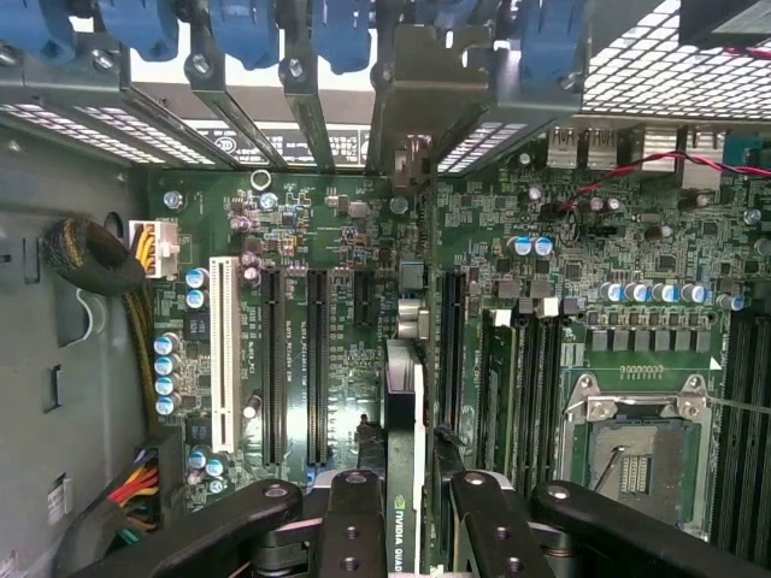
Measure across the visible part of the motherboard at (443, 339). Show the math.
Real span ≈ 27.3 cm
Opposite edges: (155, 324), (727, 355)
Span in the image = √((727 - 155)² + (355 - 324)²) = 573 px
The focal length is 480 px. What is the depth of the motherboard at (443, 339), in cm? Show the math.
Distance = focal length · real span / span in the image = 480 · 27.3 / 573 = 22.9 cm
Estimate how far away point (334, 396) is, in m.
0.221
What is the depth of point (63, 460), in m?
0.161
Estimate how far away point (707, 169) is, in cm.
19.1
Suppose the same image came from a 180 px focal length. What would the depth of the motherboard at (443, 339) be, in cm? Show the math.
Distance = focal length · real span / span in the image = 180 · 27.3 / 573 = 8.6 cm
